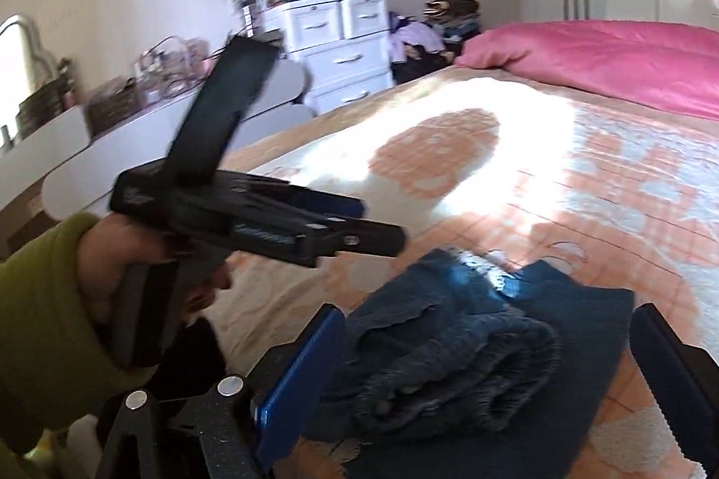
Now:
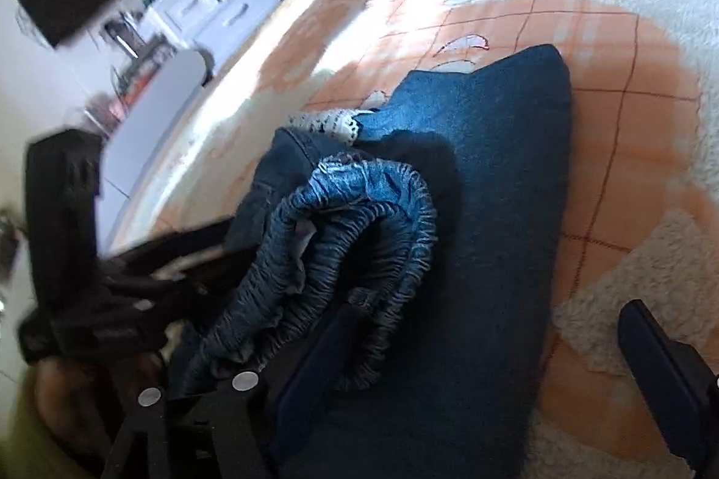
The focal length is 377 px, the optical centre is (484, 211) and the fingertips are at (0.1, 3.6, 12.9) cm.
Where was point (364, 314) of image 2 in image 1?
[501, 392]
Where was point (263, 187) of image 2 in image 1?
[428, 290]
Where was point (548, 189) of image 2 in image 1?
[605, 370]
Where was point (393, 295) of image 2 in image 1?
[522, 389]
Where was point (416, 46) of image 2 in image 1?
[535, 230]
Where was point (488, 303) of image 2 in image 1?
[560, 414]
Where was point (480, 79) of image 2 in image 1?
[588, 295]
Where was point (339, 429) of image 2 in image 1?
[453, 449]
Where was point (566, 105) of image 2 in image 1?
[628, 330]
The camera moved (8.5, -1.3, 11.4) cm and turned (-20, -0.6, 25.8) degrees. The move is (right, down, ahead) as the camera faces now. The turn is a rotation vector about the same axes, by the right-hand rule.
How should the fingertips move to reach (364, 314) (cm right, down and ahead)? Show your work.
In image 1: (501, 392)
Lens distortion: too large to triangulate
Depth ≈ 11.9 cm
Right of the camera ≈ -4.0 cm
Down from the camera ≈ 3.5 cm
From the fingertips = (right, down, depth) − fingertips = (-4.0, 3.5, 11.9) − (0.1, 3.6, 12.9) = (-4.1, -0.1, -1.0) cm
Between the fingers? maybe
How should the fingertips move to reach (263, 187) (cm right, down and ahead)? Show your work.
In image 1: (428, 290)
Lens distortion: too large to triangulate
Depth ≈ 17.6 cm
Right of the camera ≈ -11.7 cm
Down from the camera ≈ -1.3 cm
From the fingertips = (right, down, depth) − fingertips = (-11.7, -1.3, 17.6) − (0.1, 3.6, 12.9) = (-11.8, -4.9, 4.7) cm
Between the fingers? no
